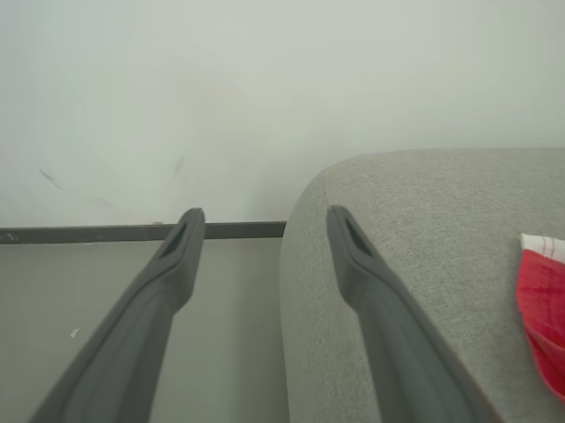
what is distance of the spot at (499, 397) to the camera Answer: Roughly 149 mm
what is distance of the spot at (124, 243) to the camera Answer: Roughly 675 mm
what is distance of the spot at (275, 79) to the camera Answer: Roughly 500 mm
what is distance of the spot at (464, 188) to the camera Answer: Roughly 268 mm
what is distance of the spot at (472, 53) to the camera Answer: Roughly 507 mm
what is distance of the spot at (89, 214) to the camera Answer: Roughly 630 mm
